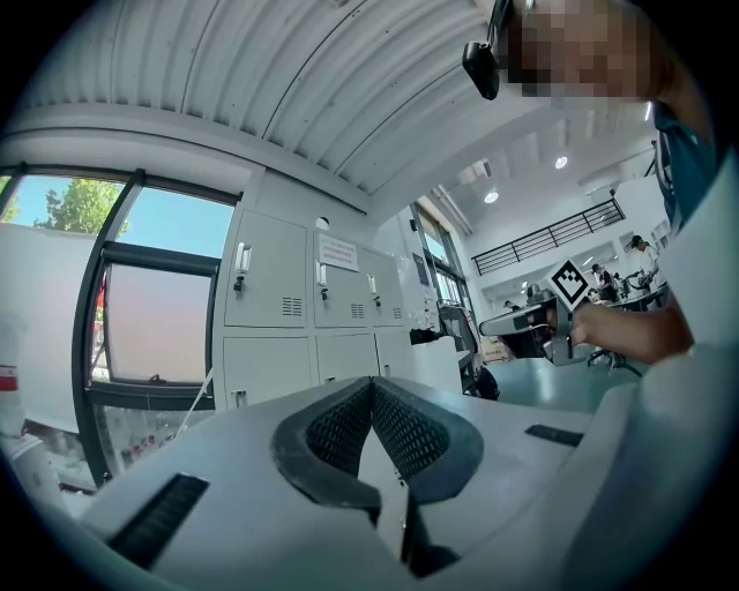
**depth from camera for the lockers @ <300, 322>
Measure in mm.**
581 mm

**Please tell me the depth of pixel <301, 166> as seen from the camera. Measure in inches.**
50.9 in

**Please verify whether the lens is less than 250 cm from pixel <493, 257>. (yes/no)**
no

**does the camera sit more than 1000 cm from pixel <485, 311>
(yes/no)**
no

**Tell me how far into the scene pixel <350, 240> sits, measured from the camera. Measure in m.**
0.896 m

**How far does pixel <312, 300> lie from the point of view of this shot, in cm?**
64.0 cm

